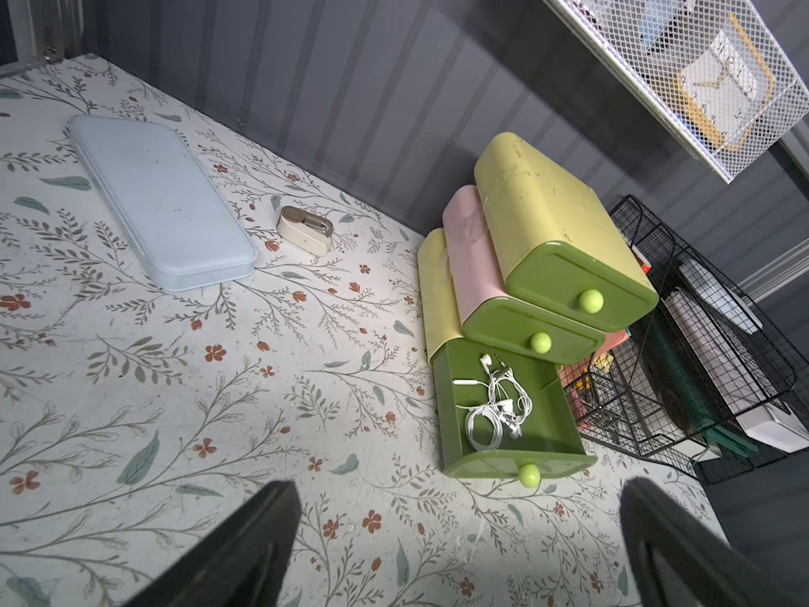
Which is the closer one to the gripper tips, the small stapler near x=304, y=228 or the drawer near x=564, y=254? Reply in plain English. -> The nearer one: the drawer.
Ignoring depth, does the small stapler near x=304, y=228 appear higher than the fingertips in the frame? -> Yes.
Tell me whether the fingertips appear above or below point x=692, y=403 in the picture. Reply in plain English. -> In the picture, the fingertips are below point x=692, y=403.
